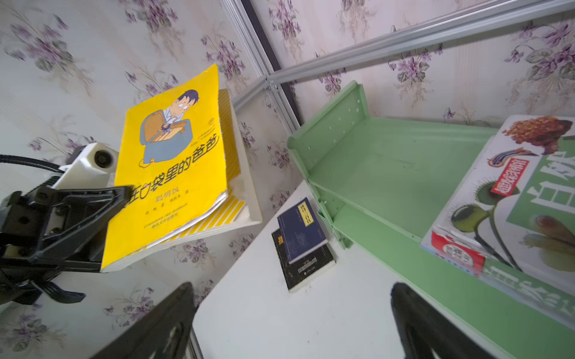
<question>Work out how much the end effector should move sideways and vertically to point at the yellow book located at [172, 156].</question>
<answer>Left by 122 millimetres; up by 15 millimetres</answer>
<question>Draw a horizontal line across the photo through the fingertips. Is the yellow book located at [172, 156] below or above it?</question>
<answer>Above</answer>
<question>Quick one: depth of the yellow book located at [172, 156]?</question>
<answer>207 millimetres</answer>
